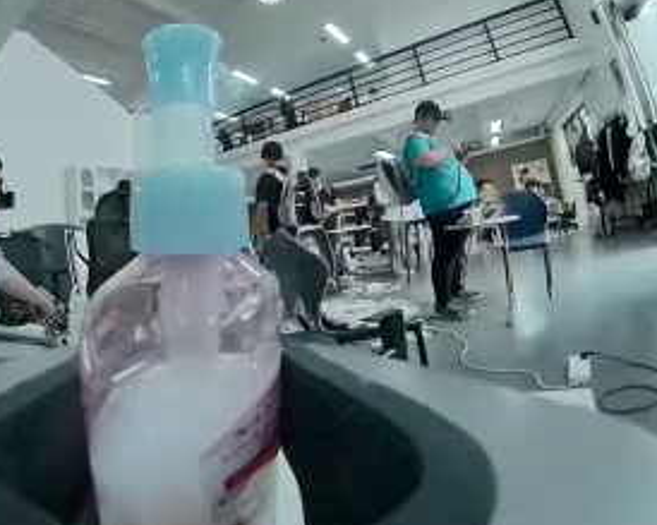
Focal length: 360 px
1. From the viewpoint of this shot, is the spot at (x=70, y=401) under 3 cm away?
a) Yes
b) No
b) No
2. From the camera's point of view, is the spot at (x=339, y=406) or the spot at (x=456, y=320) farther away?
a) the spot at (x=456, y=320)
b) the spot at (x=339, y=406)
a) the spot at (x=456, y=320)
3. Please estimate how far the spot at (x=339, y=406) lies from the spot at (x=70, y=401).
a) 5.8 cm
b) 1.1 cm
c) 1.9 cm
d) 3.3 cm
a) 5.8 cm
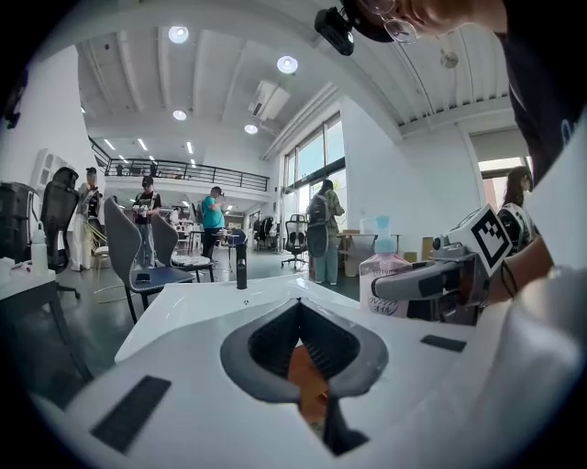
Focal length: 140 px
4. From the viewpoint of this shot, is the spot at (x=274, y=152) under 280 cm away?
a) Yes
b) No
b) No
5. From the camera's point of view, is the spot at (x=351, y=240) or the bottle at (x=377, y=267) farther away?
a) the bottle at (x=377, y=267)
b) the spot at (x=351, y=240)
b) the spot at (x=351, y=240)
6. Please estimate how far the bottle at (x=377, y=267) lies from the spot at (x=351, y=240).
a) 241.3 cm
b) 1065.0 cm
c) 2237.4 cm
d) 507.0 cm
a) 241.3 cm
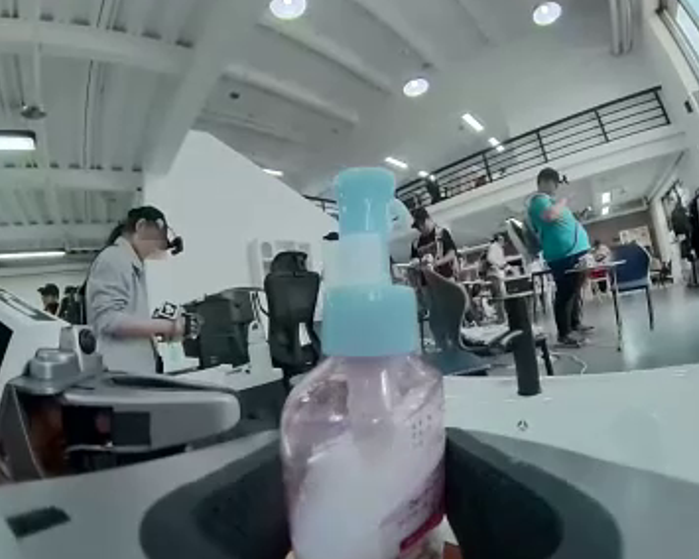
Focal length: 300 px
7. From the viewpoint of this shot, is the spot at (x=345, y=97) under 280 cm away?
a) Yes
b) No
b) No
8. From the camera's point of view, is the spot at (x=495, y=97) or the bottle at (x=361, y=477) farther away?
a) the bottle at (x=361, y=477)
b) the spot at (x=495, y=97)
b) the spot at (x=495, y=97)
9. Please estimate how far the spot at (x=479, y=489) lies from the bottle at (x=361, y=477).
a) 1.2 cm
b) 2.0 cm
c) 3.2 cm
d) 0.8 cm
c) 3.2 cm
